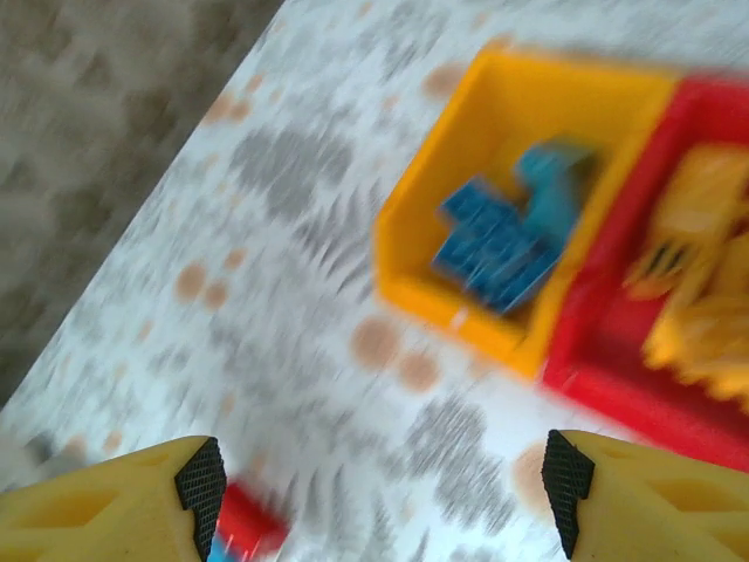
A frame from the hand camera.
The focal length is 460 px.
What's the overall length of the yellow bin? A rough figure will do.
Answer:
About 18 cm
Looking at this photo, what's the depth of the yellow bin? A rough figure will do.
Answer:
About 31 cm
